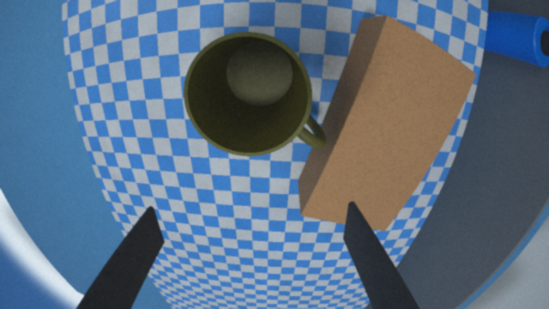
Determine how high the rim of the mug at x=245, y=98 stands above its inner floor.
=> 10 centimeters
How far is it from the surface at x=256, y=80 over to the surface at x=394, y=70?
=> 14 centimeters
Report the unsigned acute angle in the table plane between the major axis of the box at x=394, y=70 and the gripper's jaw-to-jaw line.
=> 73°
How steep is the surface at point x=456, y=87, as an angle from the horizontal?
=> 0°
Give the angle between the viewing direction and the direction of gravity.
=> 30°
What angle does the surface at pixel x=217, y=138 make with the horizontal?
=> 89°
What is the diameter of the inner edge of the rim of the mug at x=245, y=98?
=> 9 centimeters
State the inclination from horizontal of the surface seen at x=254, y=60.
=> 0°
